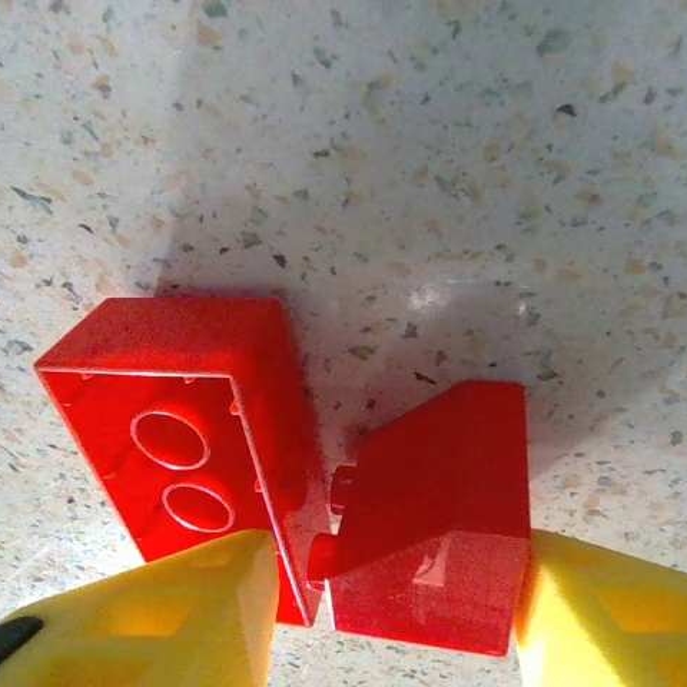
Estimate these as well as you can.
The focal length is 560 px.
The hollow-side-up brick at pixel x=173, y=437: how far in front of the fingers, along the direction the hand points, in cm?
0.6 centimetres.
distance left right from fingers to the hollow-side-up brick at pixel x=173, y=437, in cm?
Left by 3.5 centimetres.
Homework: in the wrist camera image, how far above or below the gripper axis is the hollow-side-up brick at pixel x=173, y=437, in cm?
Up by 2.0 centimetres.
